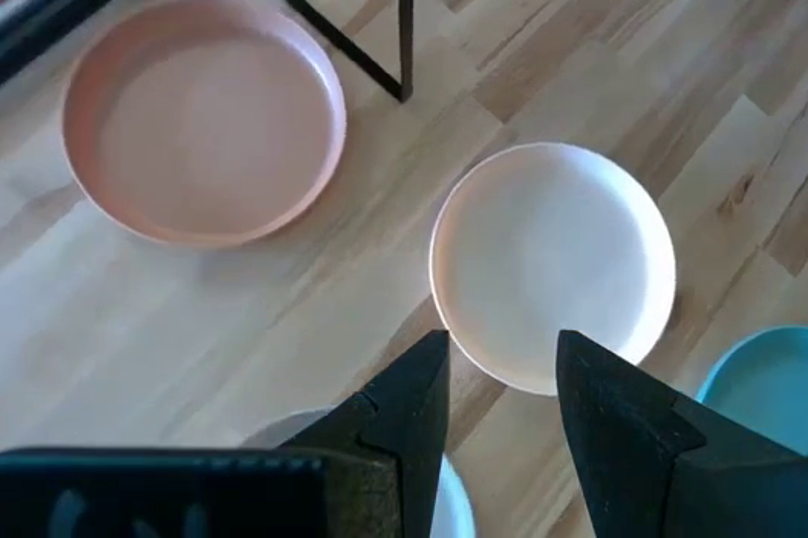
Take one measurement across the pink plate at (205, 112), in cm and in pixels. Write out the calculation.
Real span ≈ 18.5 cm
Edges: (63, 122), (345, 122)
Span in pixels = 345 - 63 = 282 px
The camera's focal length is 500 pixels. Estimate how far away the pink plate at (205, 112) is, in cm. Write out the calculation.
Distance = focal length * real span / span in pixels = 500 * 18.5 / 282 = 32.8 cm
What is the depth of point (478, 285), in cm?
37.2
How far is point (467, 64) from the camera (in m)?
0.398
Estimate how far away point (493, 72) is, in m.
0.401
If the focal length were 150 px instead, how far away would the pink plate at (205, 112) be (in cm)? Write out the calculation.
Distance = focal length * real span / span in pixels = 150 * 18.5 / 282 = 9.8 cm
